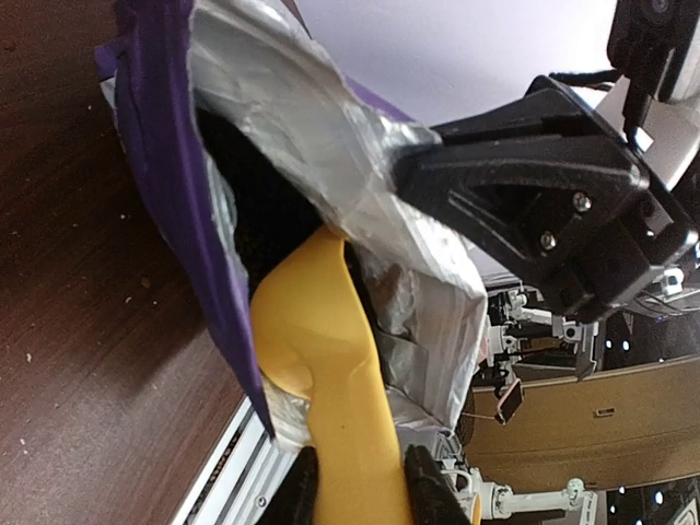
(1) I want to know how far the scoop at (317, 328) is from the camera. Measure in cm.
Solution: ~11.3 centimeters
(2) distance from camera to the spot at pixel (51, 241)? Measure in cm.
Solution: ~17.8 centimeters
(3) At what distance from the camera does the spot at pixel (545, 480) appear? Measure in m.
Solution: ~2.282 meters
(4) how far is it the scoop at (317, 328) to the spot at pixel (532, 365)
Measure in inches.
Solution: ~143.1 inches
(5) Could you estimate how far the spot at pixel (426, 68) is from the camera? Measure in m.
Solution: ~0.576 meters
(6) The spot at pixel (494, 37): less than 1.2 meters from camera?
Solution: Yep
